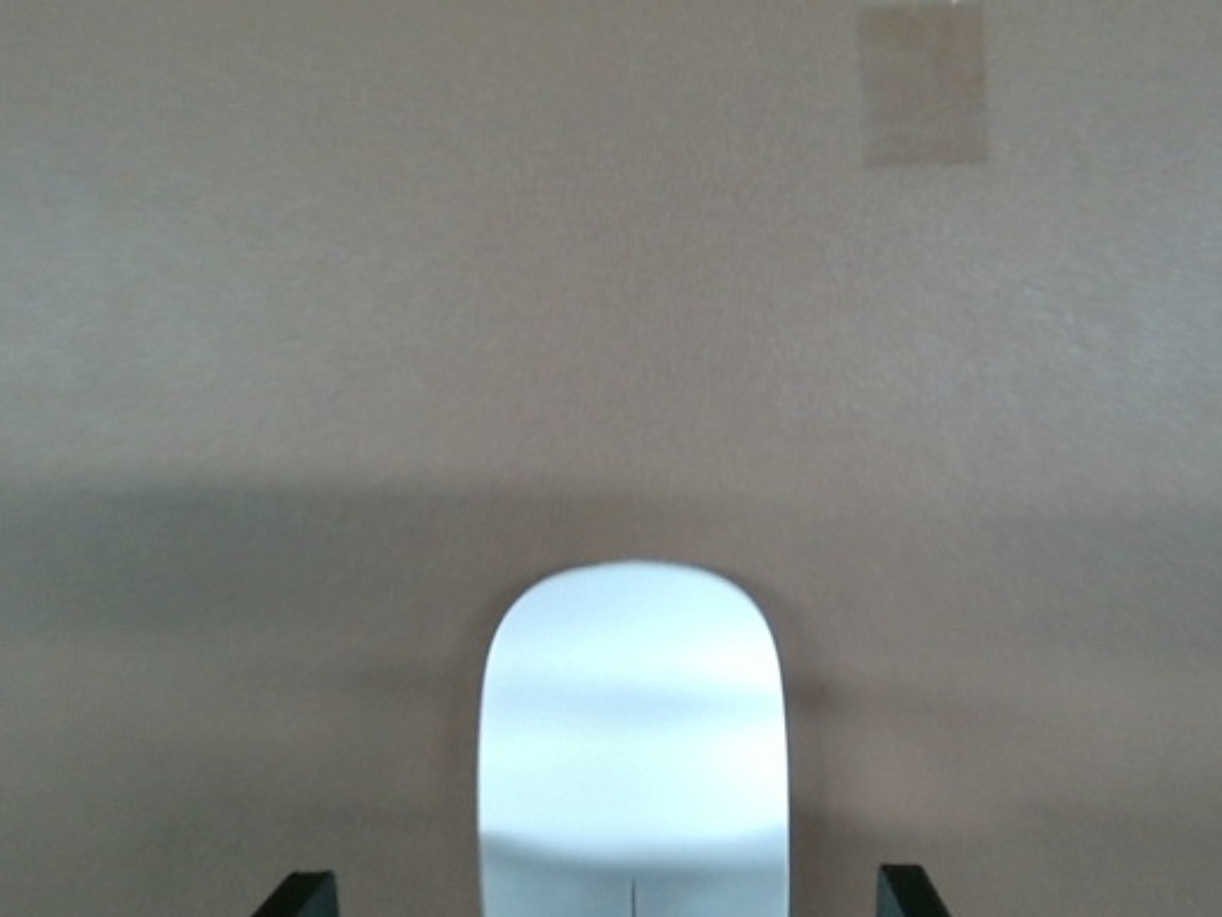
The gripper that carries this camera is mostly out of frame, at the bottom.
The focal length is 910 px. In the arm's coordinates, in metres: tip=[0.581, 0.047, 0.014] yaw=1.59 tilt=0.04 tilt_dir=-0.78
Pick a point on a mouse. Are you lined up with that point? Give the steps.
Mouse: at (633, 720)
Spot straight below the gripper: (617, 862)
Gap right in the image: about 0.004 m
Gap up in the image: about 0.027 m
Image right, in the arm's axes = (cos(yaw), sin(yaw)) = (cos(1.59), sin(1.59)) = (-0.019, 1.000)
Image up, in the arm's axes = (-sin(yaw), cos(yaw)) = (-1.000, -0.019)
Move = gap right * image right + gap up * image up = 0.004 * (-0.019, 1.000) + 0.027 * (-1.000, -0.019) = (-0.027, 0.003) m
Goal = tip + move = (0.581, 0.047) + (-0.027, 0.003) = (0.554, 0.050) m
Length of the move = sqrt((-0.027)^2 + 0.003^2) = 0.027 m
Lined up (within 0.02 m)? 0.027 >= 0.02, so no
